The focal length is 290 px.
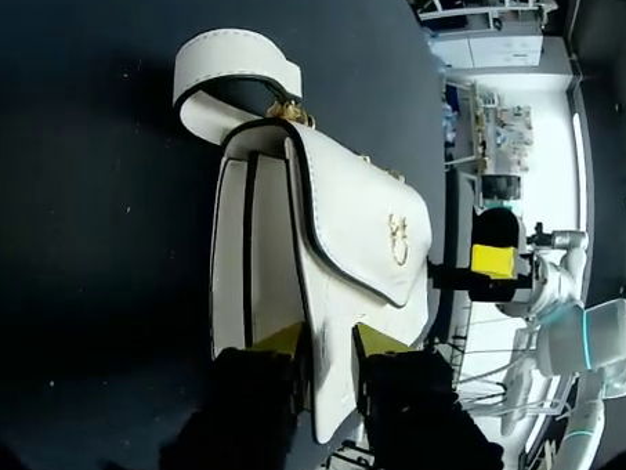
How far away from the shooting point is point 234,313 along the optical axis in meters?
0.125

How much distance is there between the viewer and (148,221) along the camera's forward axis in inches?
4.00

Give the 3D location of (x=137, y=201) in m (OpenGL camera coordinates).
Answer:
(-0.067, 0.012, -0.097)

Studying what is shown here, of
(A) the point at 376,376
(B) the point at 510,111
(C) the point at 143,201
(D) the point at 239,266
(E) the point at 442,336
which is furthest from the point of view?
(B) the point at 510,111

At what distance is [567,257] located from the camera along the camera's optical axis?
0.914 m

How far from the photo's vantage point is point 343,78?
0.723ft

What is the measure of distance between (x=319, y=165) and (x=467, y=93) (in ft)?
16.647

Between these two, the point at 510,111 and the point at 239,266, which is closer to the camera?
the point at 239,266

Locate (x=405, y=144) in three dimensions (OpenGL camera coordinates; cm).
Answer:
(12.5, 12.2, -36.9)

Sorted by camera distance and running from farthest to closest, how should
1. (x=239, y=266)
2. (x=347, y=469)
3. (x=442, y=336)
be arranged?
(x=347, y=469) → (x=442, y=336) → (x=239, y=266)

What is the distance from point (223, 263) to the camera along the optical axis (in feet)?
0.406

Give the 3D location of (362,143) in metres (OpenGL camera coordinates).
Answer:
(0.045, 0.084, -0.256)

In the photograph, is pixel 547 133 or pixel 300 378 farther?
pixel 547 133

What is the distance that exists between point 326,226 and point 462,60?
4.708 metres

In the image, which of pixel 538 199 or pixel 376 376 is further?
pixel 538 199

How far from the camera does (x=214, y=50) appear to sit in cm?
8.5

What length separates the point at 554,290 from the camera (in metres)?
0.309

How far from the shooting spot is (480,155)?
3.940 m

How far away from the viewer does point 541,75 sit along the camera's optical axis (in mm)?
3047

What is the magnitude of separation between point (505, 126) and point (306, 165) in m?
5.399

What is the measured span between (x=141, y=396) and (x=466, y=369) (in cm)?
545.5

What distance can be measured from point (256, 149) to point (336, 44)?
0.162 metres

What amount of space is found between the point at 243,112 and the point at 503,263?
226 mm
